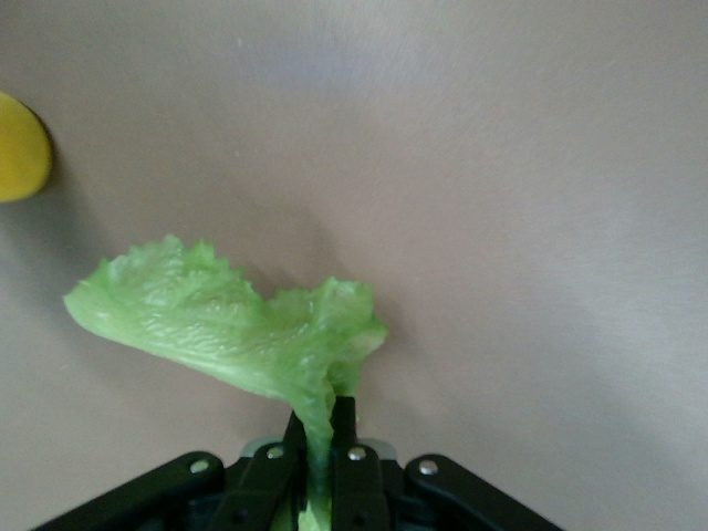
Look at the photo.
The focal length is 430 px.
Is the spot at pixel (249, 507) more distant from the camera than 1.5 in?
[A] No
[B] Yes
[B]
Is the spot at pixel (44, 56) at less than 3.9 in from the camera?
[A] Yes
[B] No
[B]
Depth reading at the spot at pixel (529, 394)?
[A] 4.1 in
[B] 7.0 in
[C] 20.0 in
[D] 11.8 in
[B]
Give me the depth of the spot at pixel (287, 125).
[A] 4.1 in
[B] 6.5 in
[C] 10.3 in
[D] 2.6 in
[B]
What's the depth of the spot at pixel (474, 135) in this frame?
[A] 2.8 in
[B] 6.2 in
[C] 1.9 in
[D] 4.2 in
[B]
